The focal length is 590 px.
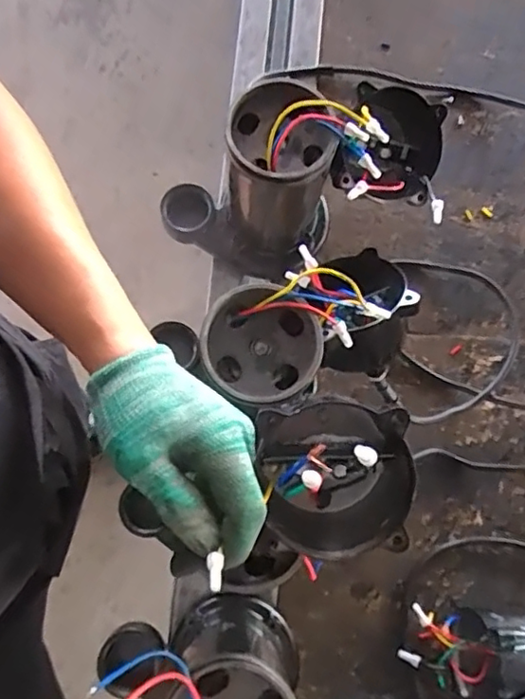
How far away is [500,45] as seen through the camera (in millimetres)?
715

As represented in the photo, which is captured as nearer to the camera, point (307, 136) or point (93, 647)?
point (307, 136)

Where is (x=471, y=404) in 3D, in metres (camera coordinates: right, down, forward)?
(0.216, 0.057, 0.613)

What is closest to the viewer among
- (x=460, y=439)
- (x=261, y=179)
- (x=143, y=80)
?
(x=261, y=179)

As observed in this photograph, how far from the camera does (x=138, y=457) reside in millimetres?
330

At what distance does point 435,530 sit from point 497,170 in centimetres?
40.8

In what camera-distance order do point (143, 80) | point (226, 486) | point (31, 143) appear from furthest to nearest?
1. point (143, 80)
2. point (31, 143)
3. point (226, 486)

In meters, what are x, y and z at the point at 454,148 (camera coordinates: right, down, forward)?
(0.225, -0.236, 0.694)

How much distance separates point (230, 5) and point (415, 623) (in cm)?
149.0

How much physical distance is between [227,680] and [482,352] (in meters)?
0.414

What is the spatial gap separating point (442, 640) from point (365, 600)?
7.7cm

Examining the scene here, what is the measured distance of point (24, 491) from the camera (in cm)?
40.1

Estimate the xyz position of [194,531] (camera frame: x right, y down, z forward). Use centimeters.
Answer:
(-3.8, 10.1, 33.1)

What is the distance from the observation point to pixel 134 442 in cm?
33.1

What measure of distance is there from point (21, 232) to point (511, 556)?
1.746ft

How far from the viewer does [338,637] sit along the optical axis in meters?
0.567

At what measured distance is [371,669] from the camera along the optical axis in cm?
56.0

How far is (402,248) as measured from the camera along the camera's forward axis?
0.656 metres

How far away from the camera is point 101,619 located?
1.259 meters

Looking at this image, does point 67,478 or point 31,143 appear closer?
point 31,143

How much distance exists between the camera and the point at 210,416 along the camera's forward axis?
343 millimetres

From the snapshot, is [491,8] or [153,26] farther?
[153,26]

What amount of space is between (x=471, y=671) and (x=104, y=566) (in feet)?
3.063
